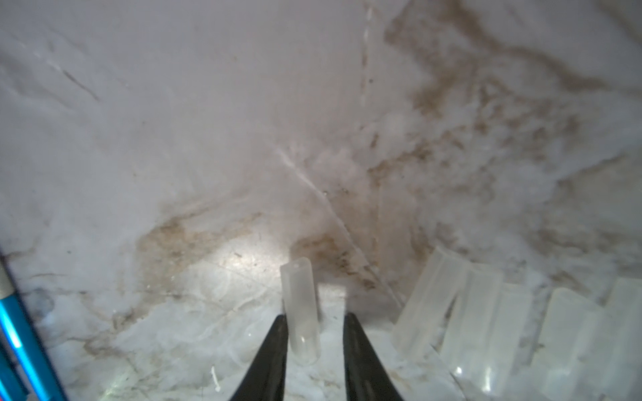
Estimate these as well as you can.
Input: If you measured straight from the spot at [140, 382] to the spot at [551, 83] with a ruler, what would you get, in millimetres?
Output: 213 millimetres
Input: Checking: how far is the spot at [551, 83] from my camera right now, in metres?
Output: 0.062 metres
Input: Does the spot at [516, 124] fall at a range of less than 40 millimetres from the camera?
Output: no
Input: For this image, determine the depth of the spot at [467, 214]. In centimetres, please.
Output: 7.6 centimetres
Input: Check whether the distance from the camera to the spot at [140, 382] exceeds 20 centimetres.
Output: no
